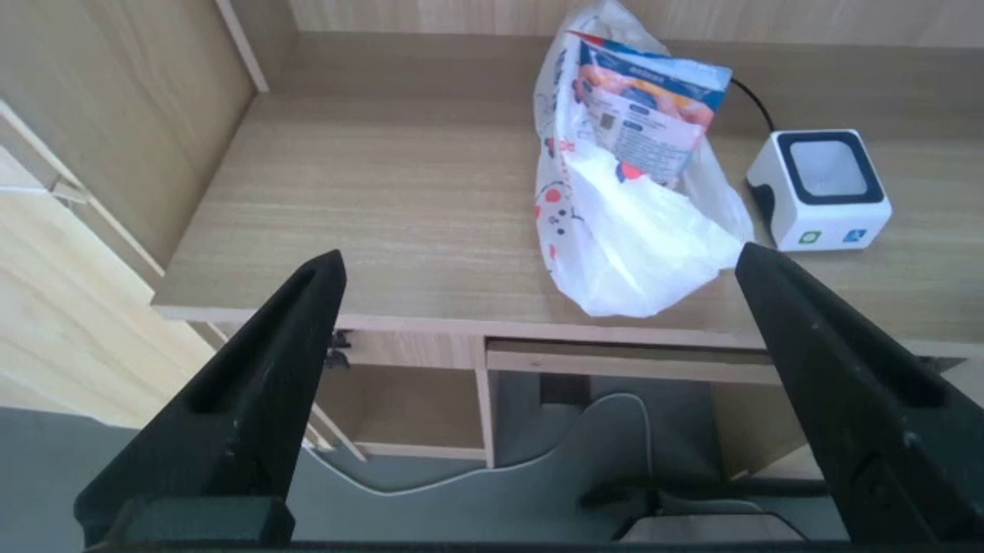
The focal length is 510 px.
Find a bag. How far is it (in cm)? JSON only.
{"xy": [643, 221], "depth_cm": 37.1}
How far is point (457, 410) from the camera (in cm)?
99.2
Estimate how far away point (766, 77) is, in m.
0.64
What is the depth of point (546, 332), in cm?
46.0
